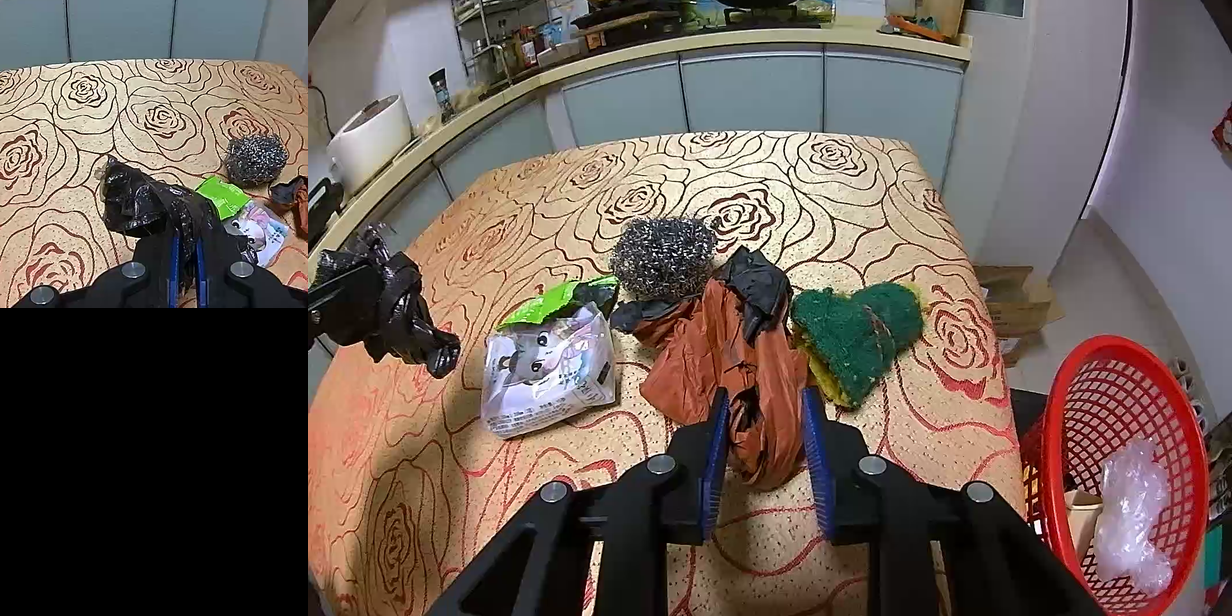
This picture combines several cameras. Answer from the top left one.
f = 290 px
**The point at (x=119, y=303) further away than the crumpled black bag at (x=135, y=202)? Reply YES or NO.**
NO.

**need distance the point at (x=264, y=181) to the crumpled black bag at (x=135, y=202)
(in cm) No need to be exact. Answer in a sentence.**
My estimate is 18 cm.

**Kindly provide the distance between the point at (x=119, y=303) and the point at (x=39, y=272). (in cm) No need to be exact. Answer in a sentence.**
I get 16 cm.

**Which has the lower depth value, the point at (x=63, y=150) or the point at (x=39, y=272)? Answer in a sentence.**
The nearer one is the point at (x=39, y=272).

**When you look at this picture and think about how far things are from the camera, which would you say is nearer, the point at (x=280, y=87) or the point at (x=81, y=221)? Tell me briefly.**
The point at (x=81, y=221), it seems.

